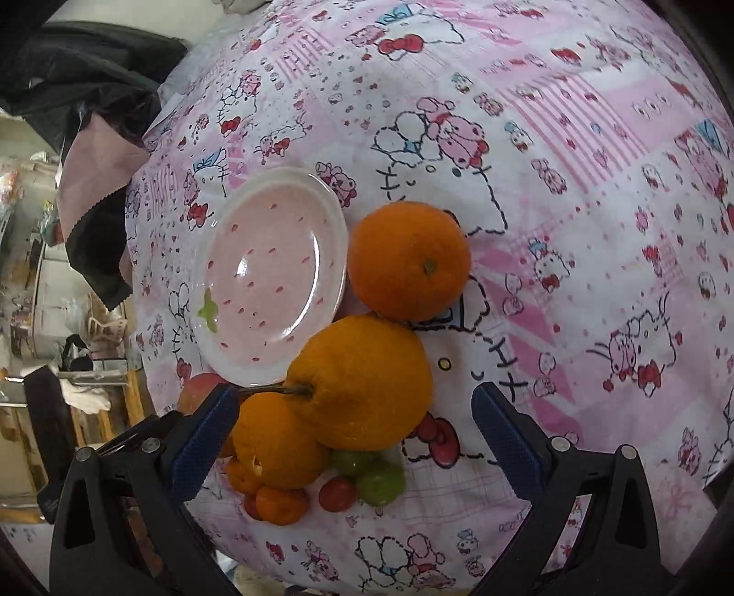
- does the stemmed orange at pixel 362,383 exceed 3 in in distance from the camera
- Yes
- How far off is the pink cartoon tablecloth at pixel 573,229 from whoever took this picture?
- About 5.3 in
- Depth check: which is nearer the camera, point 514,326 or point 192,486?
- Point 192,486
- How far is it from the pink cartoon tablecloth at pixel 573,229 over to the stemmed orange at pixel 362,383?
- About 6.2 in
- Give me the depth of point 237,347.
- About 10.1 in
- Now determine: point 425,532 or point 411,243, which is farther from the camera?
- Point 425,532
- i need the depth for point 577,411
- About 4.8 in
